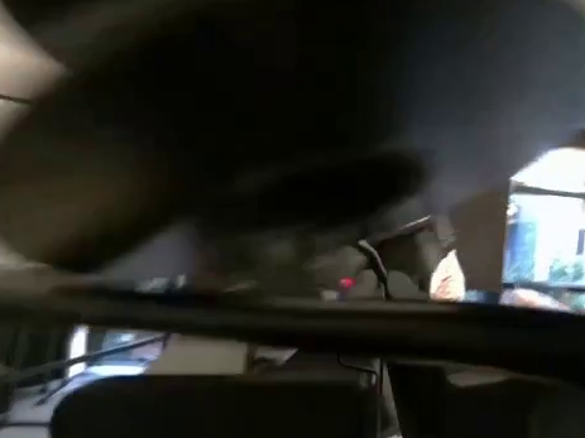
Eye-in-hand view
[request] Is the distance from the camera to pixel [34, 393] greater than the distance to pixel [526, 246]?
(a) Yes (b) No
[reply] (b) No
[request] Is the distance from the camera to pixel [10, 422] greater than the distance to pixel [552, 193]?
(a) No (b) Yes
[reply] (a) No
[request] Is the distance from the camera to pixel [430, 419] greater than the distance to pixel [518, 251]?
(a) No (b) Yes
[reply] (a) No
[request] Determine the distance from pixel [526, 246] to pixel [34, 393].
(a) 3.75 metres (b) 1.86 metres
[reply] (a) 3.75 metres
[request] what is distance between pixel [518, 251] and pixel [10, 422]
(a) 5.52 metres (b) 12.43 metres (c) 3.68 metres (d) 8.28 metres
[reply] (c) 3.68 metres
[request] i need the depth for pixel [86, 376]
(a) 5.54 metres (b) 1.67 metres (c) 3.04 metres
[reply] (c) 3.04 metres
